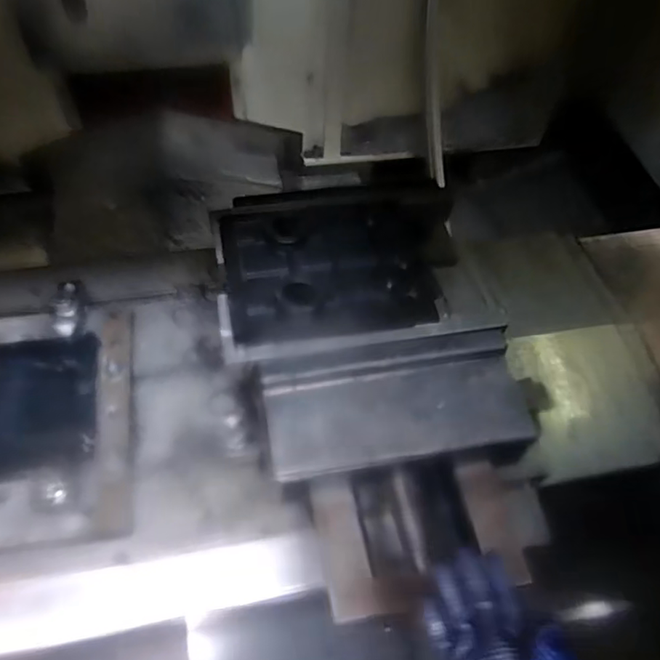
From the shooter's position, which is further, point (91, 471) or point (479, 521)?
point (91, 471)

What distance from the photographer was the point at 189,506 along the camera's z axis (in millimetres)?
766

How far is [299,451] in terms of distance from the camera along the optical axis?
65.5 centimetres

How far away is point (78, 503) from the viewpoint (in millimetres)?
784

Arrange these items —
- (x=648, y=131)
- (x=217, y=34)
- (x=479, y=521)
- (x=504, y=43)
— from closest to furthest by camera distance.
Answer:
(x=479, y=521) < (x=217, y=34) < (x=648, y=131) < (x=504, y=43)

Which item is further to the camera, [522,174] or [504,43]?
[522,174]

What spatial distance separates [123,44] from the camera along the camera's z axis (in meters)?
1.37

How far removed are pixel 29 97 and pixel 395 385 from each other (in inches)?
50.60

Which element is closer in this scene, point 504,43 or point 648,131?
point 648,131

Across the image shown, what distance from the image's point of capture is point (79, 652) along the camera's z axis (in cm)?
93.3

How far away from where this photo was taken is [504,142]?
1.86m

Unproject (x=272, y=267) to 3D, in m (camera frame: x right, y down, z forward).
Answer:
(-0.073, -0.080, 0.750)

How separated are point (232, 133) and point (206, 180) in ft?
0.49

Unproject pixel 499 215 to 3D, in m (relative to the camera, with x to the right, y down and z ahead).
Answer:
(0.573, -0.386, 1.969)

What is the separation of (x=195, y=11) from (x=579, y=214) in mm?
1215

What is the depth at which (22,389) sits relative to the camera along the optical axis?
2.593 feet

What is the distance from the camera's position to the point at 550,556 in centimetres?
143.8

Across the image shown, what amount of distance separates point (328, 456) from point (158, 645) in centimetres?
51.0

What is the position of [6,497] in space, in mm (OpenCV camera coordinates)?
(-427, 221, 769)

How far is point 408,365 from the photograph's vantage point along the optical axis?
67.9cm

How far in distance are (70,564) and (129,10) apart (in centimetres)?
116.8

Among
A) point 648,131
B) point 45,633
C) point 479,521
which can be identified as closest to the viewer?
point 479,521

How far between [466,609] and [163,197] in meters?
1.29
